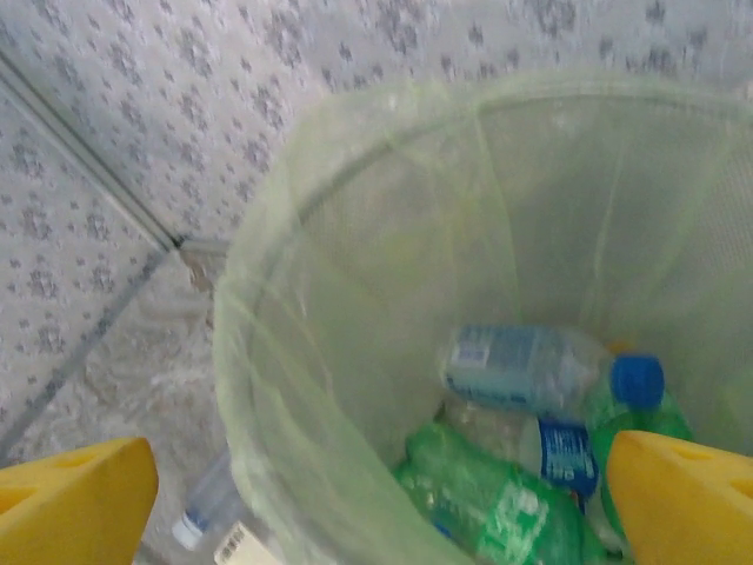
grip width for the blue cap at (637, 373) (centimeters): 3.0
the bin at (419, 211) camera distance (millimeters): 304
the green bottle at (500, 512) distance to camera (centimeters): 28.2
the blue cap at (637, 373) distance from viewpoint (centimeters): 27.0
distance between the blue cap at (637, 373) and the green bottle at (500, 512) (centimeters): 11.8
